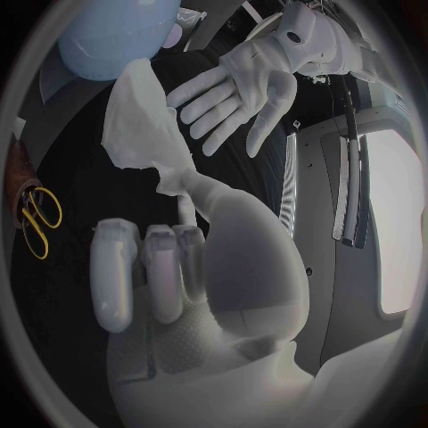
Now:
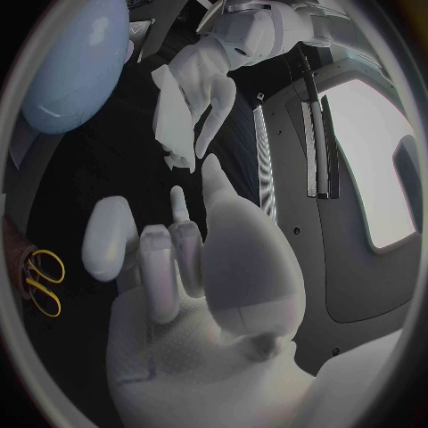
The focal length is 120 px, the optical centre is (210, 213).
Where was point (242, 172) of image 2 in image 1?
[266, 195]
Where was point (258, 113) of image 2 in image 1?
[291, 140]
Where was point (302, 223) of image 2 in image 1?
[316, 265]
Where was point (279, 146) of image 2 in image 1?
[307, 179]
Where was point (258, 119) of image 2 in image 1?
[290, 146]
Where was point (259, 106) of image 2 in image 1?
[294, 134]
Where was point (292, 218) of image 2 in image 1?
[308, 257]
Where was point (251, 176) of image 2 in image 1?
[273, 202]
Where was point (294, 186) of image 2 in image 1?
[316, 225]
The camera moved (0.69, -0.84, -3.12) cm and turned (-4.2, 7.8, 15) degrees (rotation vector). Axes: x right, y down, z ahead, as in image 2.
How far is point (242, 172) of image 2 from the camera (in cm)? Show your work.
Same point in image 1: (266, 195)
Lens distortion: too large to triangulate
Estimated depth: about 136.4 cm
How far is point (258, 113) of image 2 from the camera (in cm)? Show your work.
Same point in image 1: (291, 140)
Lens distortion: too large to triangulate
Estimated depth: about 213.0 cm
